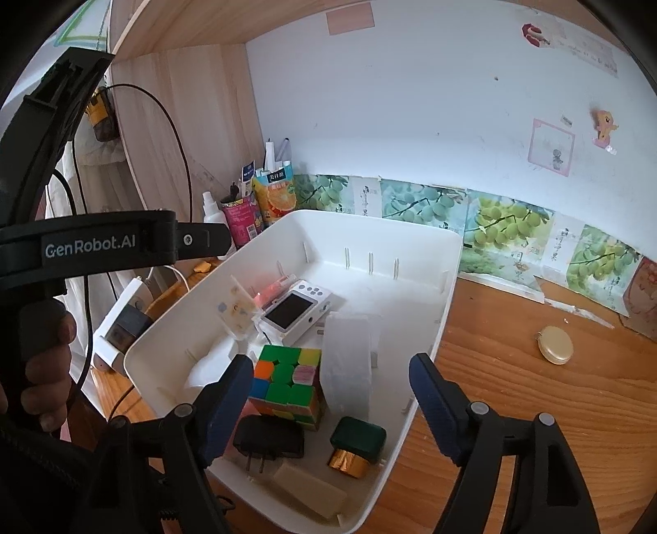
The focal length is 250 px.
1. Is the spot at pixel column 541, row 210 nearer to the point the photo was taken from than the green-capped gold bottle located at column 355, row 446?
nope
2. What depth does the camera see the beige block located at column 308, row 495 at? Give it in meters. Round it.
0.13
3. How far away does the scrambled puzzle cube located at column 288, row 382 sit from the point where this was shot? Give it in meters. Round it.
0.19
4. depth of the black plug adapter located at column 269, row 442
Give it in meters. Round it.
0.18
5. Is the spot at pixel column 368, row 496 in excess of 0.1 meters from the lens?
yep
6. Less than 0.5 meters from the camera: is that where the spot at pixel column 255, row 360 is?
yep
